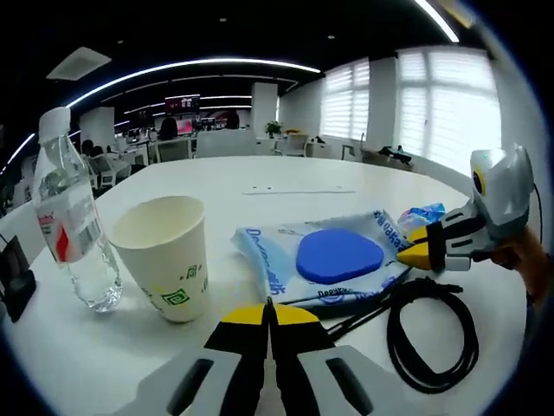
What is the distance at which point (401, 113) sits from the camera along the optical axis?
1.919 m

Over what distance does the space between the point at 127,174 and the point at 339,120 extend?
4.297 metres

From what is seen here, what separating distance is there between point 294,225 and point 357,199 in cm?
25.1

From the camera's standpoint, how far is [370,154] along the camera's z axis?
7.838ft

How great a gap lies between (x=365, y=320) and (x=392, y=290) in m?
0.048

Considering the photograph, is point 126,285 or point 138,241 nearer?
point 138,241

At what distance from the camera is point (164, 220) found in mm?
129

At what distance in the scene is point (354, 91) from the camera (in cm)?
286.5

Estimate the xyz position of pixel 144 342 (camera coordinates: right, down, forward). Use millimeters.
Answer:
(-100, 95, 91)

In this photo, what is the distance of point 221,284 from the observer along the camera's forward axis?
0.162 meters

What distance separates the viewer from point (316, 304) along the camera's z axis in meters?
0.126

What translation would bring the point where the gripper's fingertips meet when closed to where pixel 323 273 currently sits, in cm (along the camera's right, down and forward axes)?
(4.7, -0.2, 3.5)

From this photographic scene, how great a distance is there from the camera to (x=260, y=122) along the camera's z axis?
552.6 cm

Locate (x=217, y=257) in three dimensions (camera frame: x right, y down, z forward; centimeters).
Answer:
(-6.4, 4.2, 19.7)

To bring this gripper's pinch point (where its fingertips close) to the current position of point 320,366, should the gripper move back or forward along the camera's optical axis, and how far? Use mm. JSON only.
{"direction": "back", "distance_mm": 76}

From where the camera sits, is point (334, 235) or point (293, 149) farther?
point (293, 149)

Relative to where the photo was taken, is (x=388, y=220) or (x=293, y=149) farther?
(x=293, y=149)

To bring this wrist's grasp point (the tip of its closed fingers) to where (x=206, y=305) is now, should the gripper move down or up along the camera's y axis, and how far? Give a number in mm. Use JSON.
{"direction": "down", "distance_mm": 20}

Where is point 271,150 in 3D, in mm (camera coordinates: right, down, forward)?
(-56, -1217, 3058)

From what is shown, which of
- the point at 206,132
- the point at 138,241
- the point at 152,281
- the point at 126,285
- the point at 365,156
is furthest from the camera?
the point at 365,156

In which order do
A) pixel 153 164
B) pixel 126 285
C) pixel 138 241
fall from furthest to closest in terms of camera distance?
pixel 153 164 → pixel 126 285 → pixel 138 241

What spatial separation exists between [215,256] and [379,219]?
0.218 m

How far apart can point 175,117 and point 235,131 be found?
2.260 meters

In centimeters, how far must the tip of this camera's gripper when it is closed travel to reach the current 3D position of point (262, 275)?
2.4

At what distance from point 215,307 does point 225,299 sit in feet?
0.040

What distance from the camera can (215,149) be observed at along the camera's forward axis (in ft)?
4.240

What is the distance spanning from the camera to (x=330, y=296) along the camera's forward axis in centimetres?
13.1
